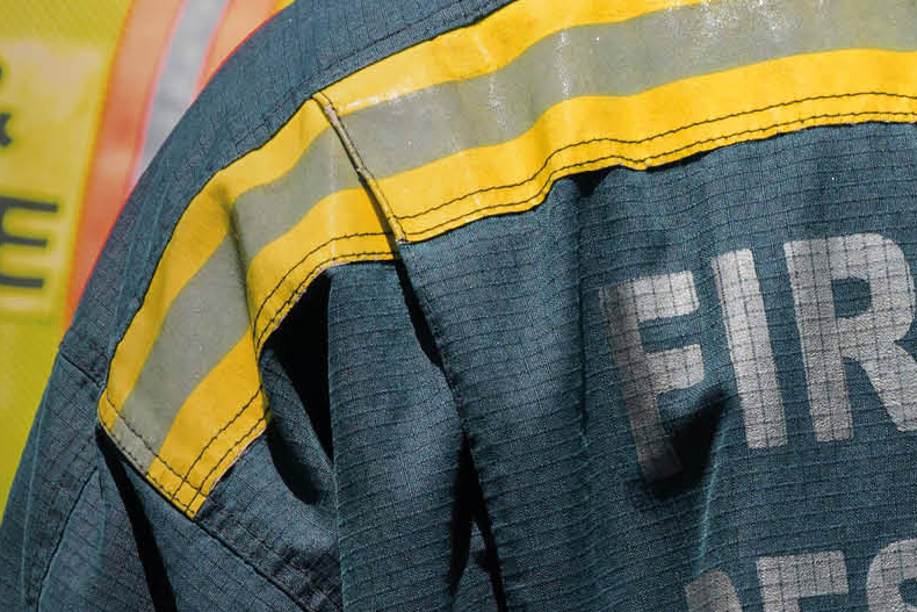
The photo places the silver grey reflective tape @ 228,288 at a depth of 105.1 cm.
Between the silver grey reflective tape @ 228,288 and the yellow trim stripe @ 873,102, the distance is 24.2 cm.
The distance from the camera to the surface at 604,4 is 103.9 cm.
